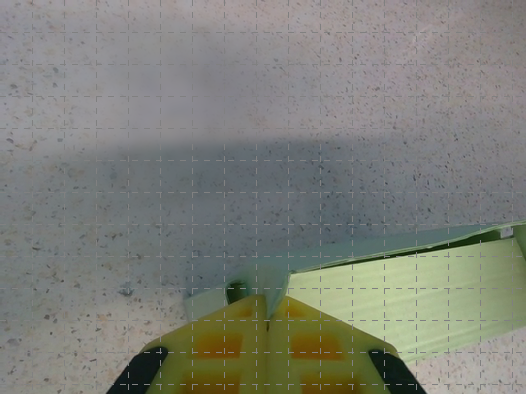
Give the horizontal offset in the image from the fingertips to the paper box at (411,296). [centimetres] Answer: right: 5.9 centimetres
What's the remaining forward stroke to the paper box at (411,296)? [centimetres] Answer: about 3.2 centimetres
